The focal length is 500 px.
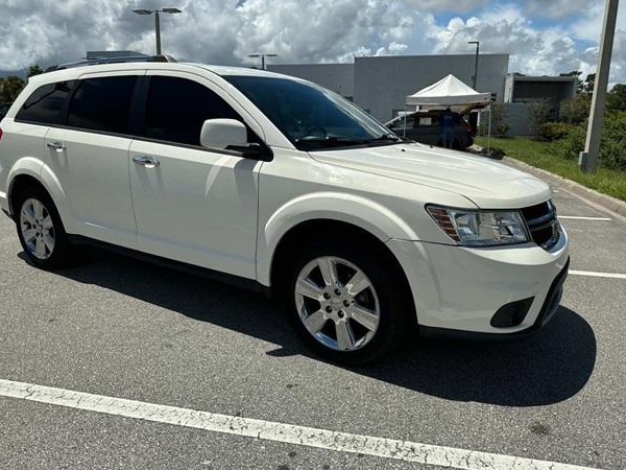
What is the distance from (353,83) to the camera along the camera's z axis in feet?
149

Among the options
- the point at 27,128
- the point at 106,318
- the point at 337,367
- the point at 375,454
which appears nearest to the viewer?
the point at 375,454

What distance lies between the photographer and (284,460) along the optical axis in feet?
7.48

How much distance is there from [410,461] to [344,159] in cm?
169

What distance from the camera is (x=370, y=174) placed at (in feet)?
9.38

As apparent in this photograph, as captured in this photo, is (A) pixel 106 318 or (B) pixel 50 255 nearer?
(A) pixel 106 318

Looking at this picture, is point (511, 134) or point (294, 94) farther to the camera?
point (511, 134)

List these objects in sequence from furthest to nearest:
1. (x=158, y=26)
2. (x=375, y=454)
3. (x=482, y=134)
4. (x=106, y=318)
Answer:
(x=482, y=134) → (x=158, y=26) → (x=106, y=318) → (x=375, y=454)

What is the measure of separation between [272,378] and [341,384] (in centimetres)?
40

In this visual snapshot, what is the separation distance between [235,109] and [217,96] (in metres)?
0.20

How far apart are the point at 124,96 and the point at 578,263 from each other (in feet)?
15.3

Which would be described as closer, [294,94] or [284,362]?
[284,362]

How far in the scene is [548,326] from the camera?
3688 mm

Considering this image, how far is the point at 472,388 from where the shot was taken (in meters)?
2.90

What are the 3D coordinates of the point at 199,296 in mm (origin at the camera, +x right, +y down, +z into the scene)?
(-937, 505, 4154)

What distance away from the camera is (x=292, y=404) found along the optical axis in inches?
106

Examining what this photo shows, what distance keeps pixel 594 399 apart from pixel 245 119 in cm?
265

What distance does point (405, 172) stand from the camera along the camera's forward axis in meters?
2.88

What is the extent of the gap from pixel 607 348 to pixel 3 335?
4.10 metres

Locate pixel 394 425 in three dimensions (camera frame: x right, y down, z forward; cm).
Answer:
(41, 96, 255)

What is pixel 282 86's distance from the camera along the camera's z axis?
385cm

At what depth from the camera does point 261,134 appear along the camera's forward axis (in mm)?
3212

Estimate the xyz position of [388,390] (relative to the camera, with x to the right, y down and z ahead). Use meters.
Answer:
(0.43, 0.88, 2.85)
